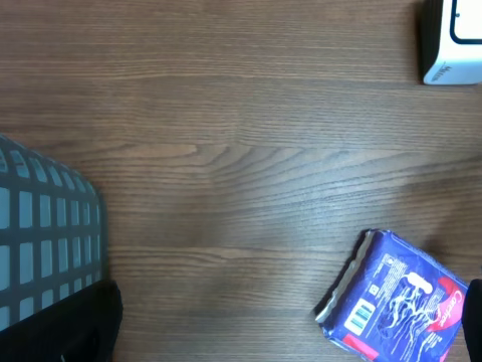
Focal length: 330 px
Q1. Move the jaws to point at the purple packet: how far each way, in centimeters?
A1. right: 11 and down: 20

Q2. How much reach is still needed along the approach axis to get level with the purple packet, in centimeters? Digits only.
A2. 17

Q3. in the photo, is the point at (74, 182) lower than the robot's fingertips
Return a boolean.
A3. False

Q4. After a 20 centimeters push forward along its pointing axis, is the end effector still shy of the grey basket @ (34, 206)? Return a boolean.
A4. False

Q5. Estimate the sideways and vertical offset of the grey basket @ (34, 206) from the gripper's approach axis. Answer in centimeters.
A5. left: 18 and down: 5

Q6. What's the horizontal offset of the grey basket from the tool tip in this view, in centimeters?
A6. left: 18

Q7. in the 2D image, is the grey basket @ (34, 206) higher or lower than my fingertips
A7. Higher

